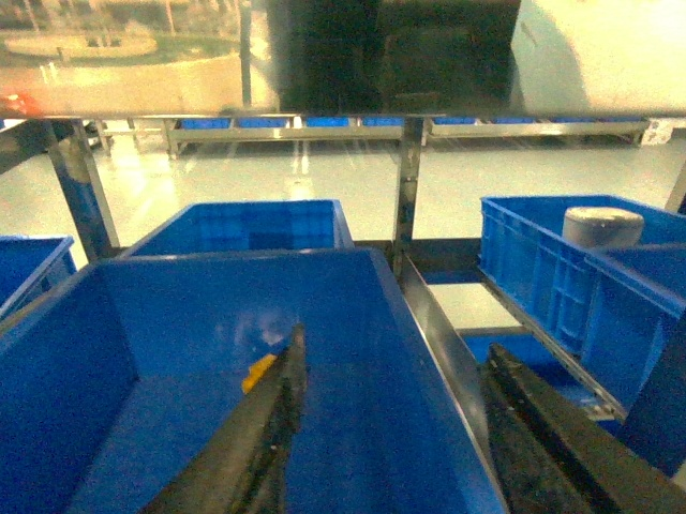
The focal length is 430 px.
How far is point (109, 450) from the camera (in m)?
0.467
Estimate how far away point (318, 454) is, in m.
0.462
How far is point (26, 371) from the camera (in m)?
0.376
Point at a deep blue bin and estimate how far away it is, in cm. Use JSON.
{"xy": [306, 224], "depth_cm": 96.9}
